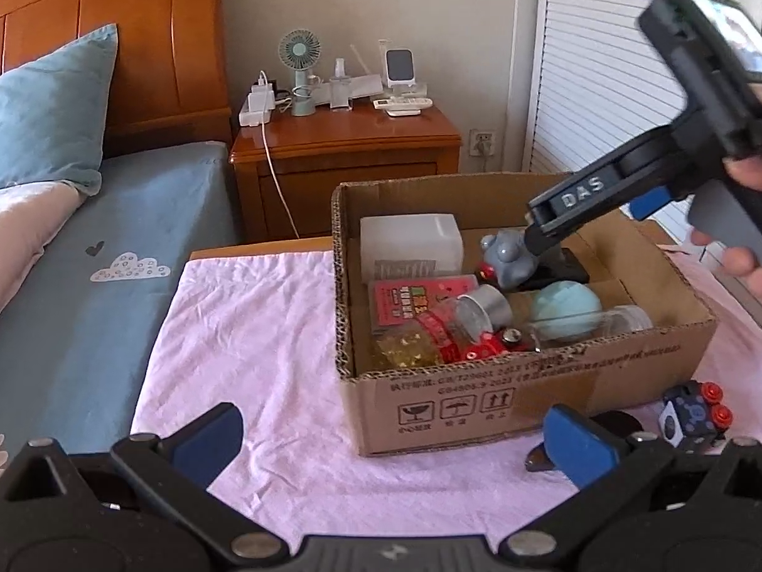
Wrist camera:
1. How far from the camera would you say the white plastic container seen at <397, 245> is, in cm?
37.3 cm.
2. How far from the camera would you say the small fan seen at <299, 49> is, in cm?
94.7 cm.
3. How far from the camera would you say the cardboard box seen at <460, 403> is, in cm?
25.6 cm.
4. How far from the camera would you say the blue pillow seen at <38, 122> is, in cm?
68.5 cm.
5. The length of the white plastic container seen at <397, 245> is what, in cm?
8.2 cm.
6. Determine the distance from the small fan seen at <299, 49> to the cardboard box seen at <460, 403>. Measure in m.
0.966 m.
